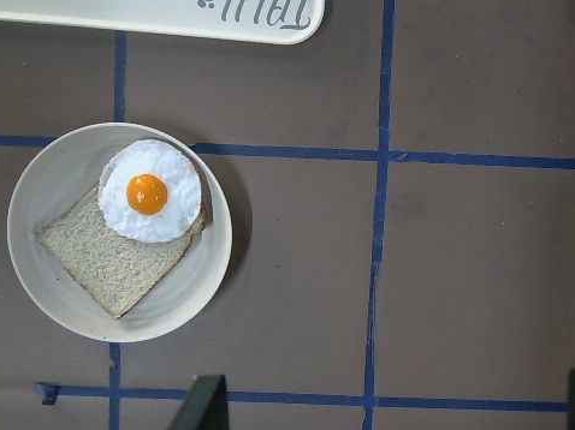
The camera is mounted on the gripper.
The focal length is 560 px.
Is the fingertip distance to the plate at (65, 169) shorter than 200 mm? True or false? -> false
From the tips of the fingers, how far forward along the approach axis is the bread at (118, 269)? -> ~344 mm
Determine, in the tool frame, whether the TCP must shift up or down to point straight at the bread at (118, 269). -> down
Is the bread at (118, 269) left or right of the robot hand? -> left
